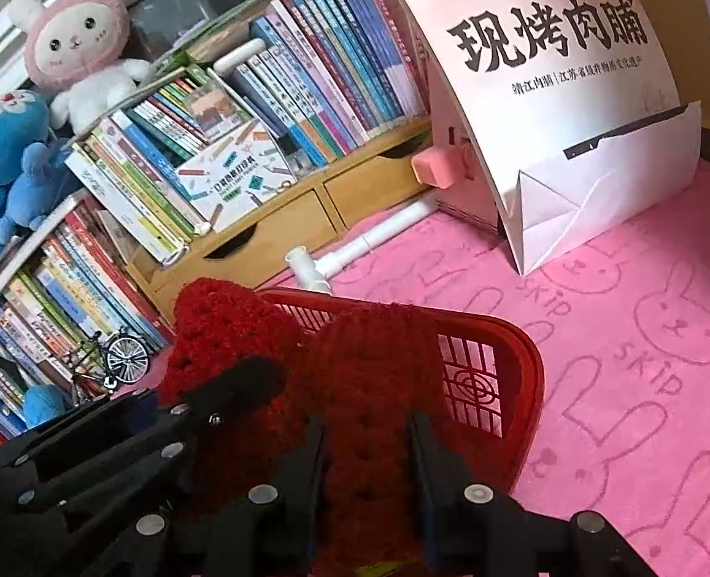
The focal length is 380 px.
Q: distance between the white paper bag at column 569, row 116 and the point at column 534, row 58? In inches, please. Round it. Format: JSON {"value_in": 2}
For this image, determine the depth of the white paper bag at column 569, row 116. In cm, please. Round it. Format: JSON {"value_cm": 24}
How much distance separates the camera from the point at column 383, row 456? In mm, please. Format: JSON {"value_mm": 91}
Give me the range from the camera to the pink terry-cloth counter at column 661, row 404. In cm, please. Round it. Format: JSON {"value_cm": 15}
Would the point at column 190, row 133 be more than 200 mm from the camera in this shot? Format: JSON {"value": true}
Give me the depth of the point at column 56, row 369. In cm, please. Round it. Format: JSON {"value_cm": 41}
